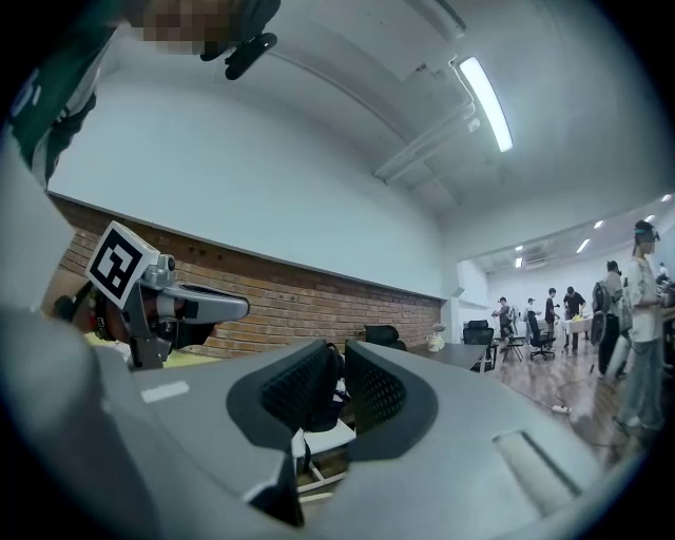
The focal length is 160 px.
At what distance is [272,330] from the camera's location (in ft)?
3.16

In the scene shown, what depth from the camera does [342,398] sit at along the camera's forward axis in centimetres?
75.0

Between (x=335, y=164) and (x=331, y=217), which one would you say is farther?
(x=335, y=164)

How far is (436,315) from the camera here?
2.28 m

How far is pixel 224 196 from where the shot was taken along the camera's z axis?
2.702 feet

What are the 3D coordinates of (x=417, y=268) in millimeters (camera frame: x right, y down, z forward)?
(989, 48, 1904)

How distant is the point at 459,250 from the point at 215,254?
10.659 feet

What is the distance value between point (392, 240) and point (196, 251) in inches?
68.38

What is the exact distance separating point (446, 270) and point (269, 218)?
282.5 cm

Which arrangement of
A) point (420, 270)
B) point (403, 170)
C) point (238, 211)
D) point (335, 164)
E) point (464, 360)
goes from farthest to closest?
point (420, 270) > point (403, 170) > point (335, 164) > point (464, 360) > point (238, 211)

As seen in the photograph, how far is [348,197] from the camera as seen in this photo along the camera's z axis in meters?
1.44

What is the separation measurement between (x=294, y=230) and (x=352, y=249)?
51.2 centimetres

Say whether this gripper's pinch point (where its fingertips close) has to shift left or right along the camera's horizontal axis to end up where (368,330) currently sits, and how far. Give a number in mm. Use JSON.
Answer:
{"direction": "right", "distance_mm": 251}

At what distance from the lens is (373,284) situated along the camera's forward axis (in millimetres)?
1459

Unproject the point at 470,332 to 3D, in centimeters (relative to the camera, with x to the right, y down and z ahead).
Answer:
(220.0, 114.0, 209.4)

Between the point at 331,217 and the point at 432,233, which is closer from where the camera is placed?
the point at 331,217

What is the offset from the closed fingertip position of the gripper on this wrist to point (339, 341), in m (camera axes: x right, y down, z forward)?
(0.006, 0.574, 1.121)

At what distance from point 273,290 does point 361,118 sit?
1.98 m

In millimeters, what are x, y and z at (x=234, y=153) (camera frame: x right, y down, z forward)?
(-754, -803, 888)

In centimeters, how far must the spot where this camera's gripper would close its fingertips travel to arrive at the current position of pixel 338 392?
93.5

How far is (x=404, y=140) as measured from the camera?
156.1cm

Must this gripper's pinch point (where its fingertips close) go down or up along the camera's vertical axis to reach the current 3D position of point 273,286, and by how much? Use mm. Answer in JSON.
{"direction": "down", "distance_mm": 95}

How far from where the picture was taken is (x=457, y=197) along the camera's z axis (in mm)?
2445

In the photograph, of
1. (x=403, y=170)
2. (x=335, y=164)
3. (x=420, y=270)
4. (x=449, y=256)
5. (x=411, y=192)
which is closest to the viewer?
(x=335, y=164)

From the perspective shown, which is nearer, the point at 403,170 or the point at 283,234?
the point at 283,234

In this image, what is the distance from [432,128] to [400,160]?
50.0cm

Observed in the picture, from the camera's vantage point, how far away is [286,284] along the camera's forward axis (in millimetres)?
1090
